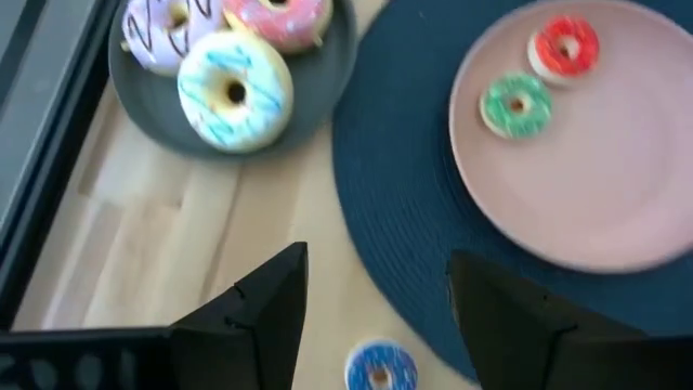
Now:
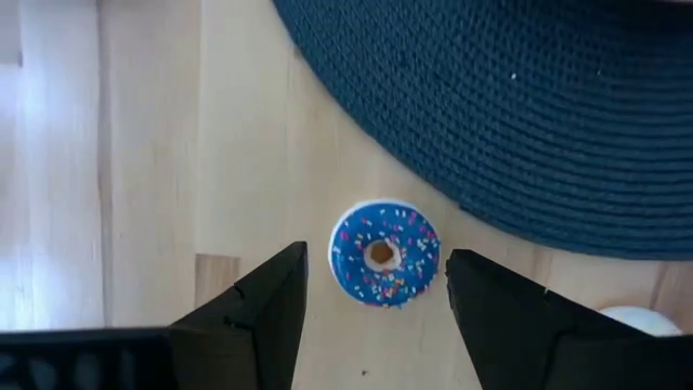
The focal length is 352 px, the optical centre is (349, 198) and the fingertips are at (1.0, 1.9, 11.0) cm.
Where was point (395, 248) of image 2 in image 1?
[389, 375]
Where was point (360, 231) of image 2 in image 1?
[370, 359]
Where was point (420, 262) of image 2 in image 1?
[404, 388]
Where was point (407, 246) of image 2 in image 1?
[398, 376]
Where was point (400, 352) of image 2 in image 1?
out of view
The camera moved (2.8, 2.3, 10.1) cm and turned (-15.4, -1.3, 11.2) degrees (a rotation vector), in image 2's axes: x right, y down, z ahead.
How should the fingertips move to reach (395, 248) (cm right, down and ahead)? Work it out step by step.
Same point in image 1: (389, 375)
Lens distortion: small
With the camera's turn undone = (389, 375) rotated by (15.4, 1.3, -11.2) degrees = (415, 259)
Parallax in x = 415 − 395 = 20 px
Pixels from centre = 415 − 349 = 66 px
Depth = (focal length × move right − pixels from centre × move ahead) / parallax = (352 × 2.8 − 66 × 10.1) / 20 = (985.6 − 666.6) / 20 = 319 / 20 = 15.9 cm
Right of the camera = (x − centre x) × depth / focal length = (395 − 349) × 15.9 / 352 = 2.1 cm
Down from the camera = (y − centre y) × depth / focal length = (248 − 198) × 15.9 / 352 = 2.3 cm
Offset = (right, down, depth) − fingertips = (2.1, 2.3, 15.9) − (1.0, 1.9, 11.0) = (1.1, 0.4, 4.9) cm
Would closing now pinch that exact spot? no
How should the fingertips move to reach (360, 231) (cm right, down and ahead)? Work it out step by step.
Same point in image 1: (370, 359)
Lens distortion: small
With the camera's turn undone = (370, 359) rotated by (15.4, 1.3, -11.2) degrees = (396, 249)
Parallax in x = 396 − 360 = 36 px
Pixels from centre = 396 − 349 = 47 px
Depth = (focal length × move right − pixels from centre × move ahead) / parallax = (352 × 2.8 − 47 × 10.1) / 36 = (985.6 − 474.7) / 36 = 510.9 / 36 = 14.2 cm
Right of the camera = (x − centre x) × depth / focal length = (360 − 349) × 14.2 / 352 = 0.4 cm
Down from the camera = (y − centre y) × depth / focal length = (231 − 198) × 14.2 / 352 = 1.3 cm
Offset = (right, down, depth) − fingertips = (0.4, 1.3, 14.2) − (1.0, 1.9, 11.0) = (-0.6, -0.6, 3.2) cm
Would closing now pinch that exact spot? no
